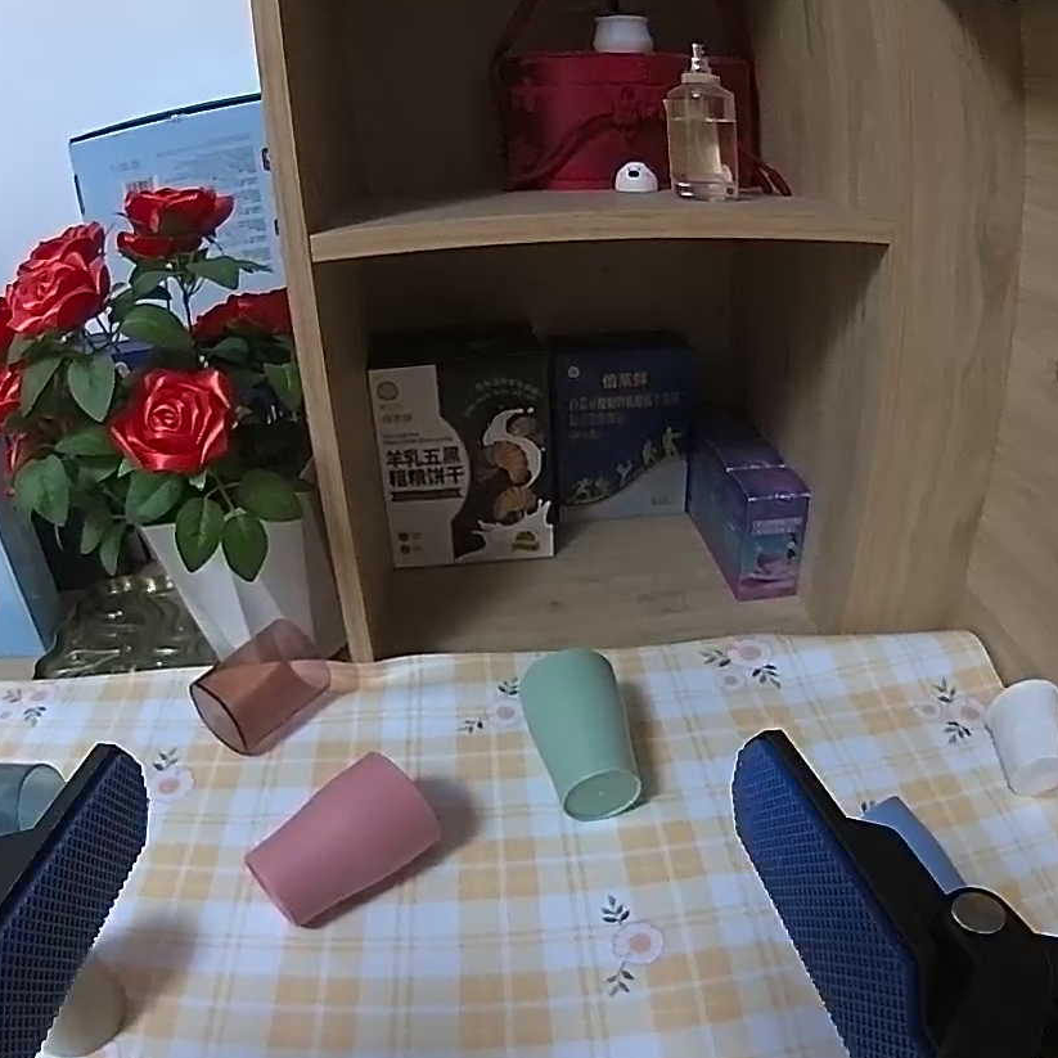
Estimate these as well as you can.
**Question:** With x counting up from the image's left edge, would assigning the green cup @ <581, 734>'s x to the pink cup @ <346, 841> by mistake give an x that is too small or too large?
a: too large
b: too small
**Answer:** a

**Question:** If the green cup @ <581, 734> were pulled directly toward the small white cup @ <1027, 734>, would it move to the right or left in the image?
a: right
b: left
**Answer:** a

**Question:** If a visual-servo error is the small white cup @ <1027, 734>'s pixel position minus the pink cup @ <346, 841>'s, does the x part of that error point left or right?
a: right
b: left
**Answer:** a

